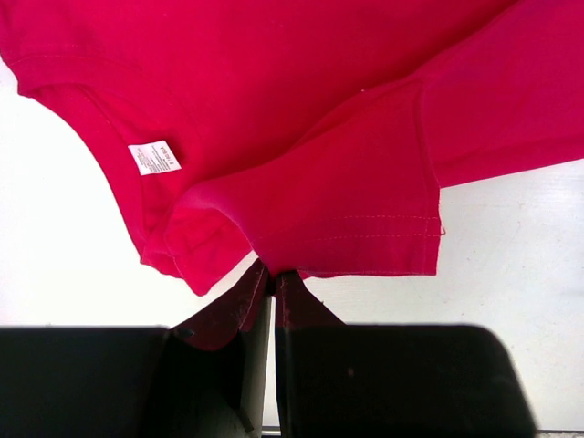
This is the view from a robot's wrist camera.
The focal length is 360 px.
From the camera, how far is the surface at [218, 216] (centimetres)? It's about 28.6 centimetres away.
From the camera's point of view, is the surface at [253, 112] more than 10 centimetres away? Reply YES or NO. YES.
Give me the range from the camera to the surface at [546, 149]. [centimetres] Somewhere near 24.6 centimetres.
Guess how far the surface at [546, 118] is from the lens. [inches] About 9.1 inches from the camera.
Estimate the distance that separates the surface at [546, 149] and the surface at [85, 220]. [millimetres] About 366 millimetres, straight-line.
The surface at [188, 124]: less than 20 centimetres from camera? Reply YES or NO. NO.
